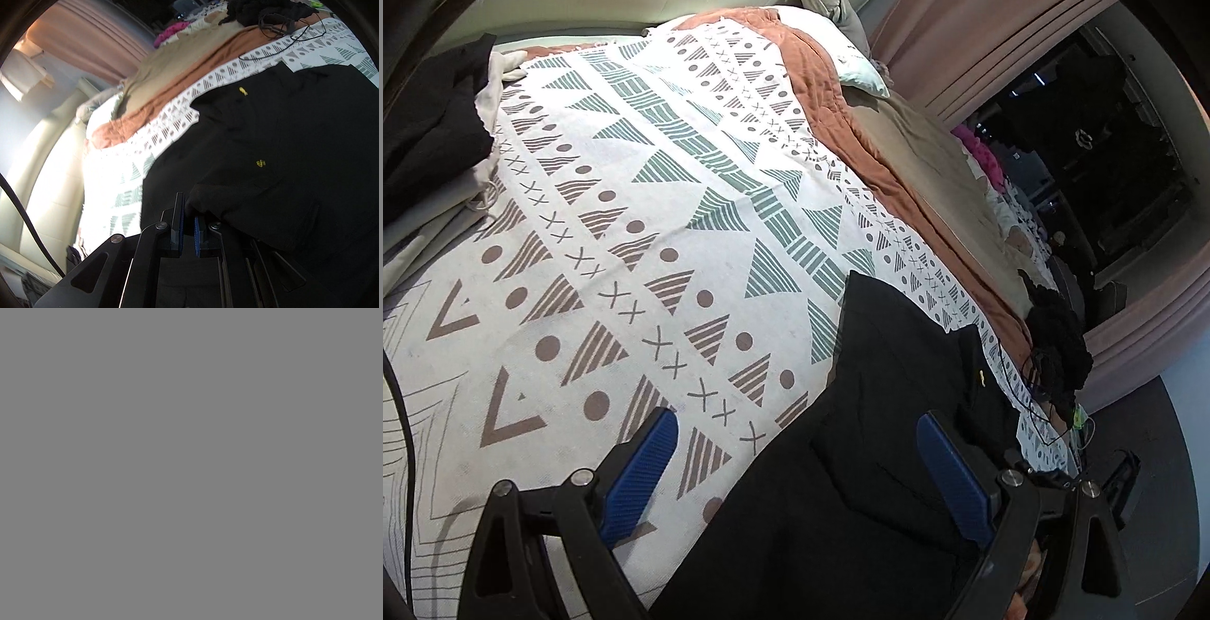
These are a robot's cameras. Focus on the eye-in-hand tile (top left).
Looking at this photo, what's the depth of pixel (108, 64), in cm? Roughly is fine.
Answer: Depth: 98 centimetres.
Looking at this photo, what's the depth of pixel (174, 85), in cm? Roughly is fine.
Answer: Depth: 59 centimetres.
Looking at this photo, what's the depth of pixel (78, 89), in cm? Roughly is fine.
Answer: Depth: 116 centimetres.
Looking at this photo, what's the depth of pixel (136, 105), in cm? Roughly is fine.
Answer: Depth: 78 centimetres.
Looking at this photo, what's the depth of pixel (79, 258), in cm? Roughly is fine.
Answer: Depth: 49 centimetres.
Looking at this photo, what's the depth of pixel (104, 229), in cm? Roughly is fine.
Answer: Depth: 49 centimetres.
